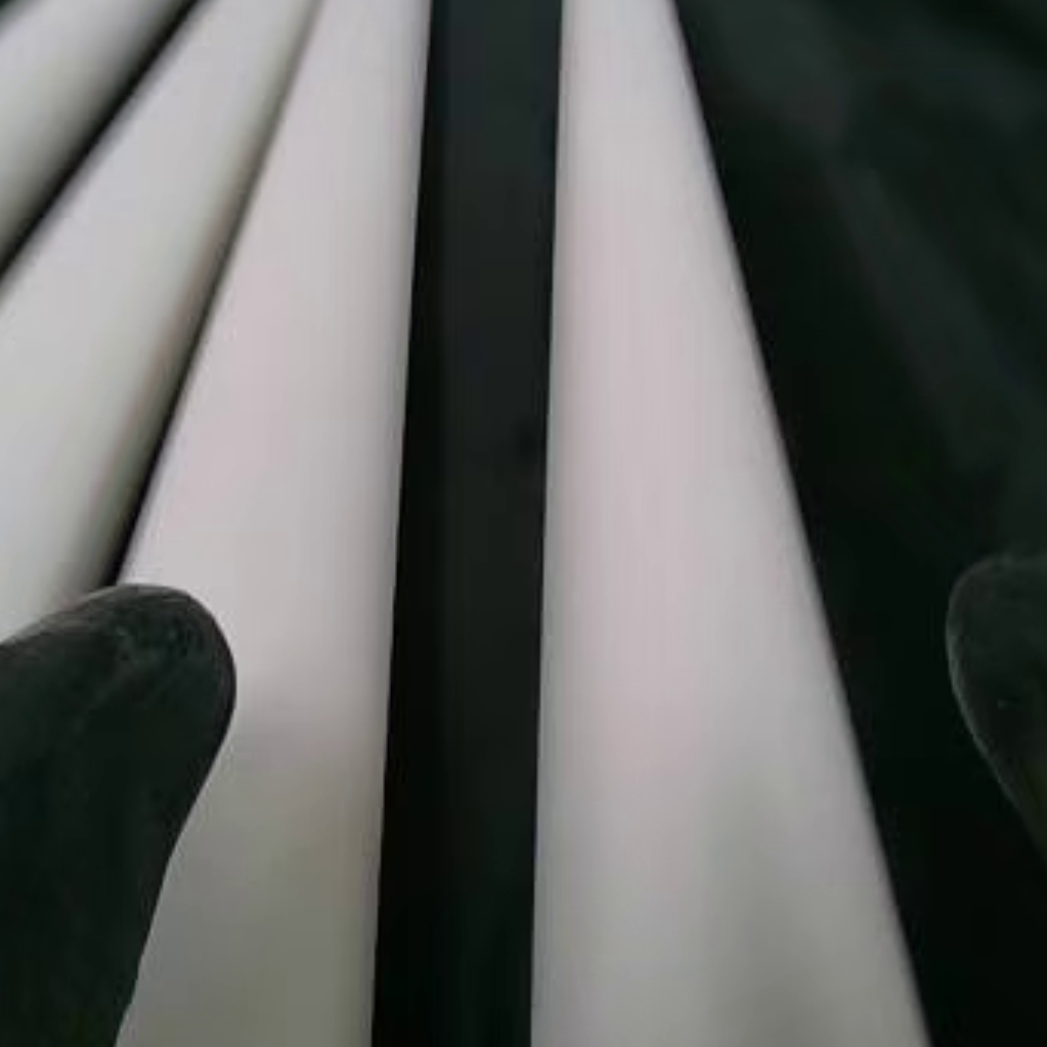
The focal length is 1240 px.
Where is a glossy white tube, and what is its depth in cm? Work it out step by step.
Pixel: (302, 575)
Edges: (126, 568), (390, 583)
Size in pixels = sqrt((390 - 126)**2 + (583 - 568)**2) = 264 px
Physical size ~ 3.3 cm
Depth = focal length * physical size / size in pixels = 1240 * 3.3 / 264 = 15.5 cm
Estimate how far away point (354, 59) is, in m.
0.271
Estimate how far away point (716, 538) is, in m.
0.158
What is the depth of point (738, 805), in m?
0.130
